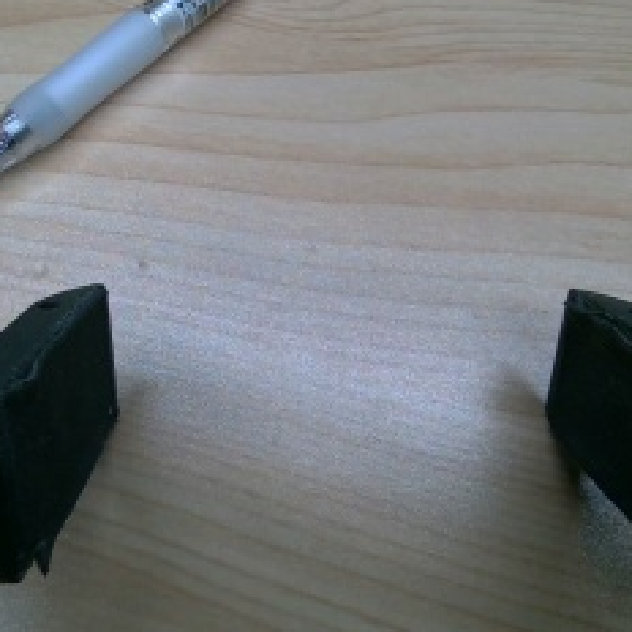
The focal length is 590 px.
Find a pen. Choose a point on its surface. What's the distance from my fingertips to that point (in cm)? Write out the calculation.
Where the fingertips would meet: at (329, 339), depth: about 11.2 cm
Pen: at (102, 72), depth: about 13.0 cm
Ahead = object depth - fingertip depth = 13.0 - 11.2 = 1.8 cm
Right of the fingertips: about -4.8 cm
Down from the fingertips: about -5.8 cm
Straight-line distance = sqrt(ahead^2 + right^2 + down^2) = sqrt(1.8^2 + (-4.8)^2 + (-5.8)^2) = 7.7 cm
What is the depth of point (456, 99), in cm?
13.8
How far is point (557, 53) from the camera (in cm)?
14.5
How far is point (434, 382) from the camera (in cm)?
10.6
